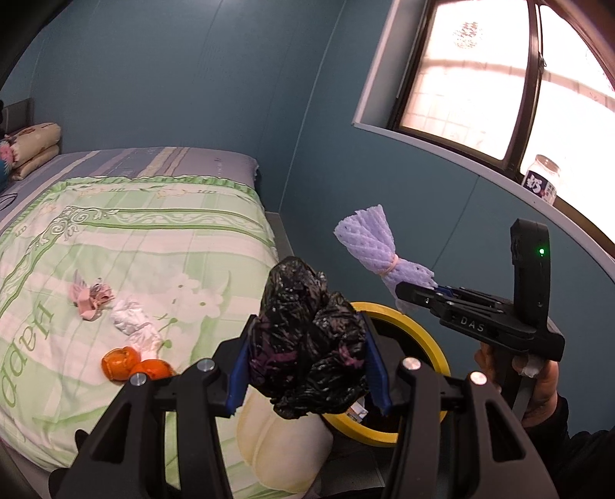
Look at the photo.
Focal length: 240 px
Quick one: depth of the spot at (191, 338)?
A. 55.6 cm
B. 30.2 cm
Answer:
B.
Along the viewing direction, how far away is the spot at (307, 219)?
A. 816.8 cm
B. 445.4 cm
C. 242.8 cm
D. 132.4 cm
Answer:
D.
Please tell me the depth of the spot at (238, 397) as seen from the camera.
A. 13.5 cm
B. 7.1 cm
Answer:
B.
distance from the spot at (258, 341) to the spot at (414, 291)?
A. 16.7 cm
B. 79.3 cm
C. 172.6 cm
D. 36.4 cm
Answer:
A.
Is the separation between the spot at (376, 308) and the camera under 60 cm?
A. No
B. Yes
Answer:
B.
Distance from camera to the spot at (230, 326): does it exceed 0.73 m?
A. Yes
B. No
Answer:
B.
